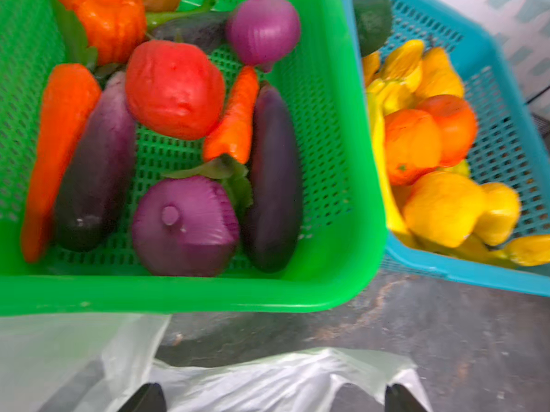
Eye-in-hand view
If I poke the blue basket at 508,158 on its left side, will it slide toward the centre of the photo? No.
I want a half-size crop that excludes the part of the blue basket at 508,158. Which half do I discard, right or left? Right.
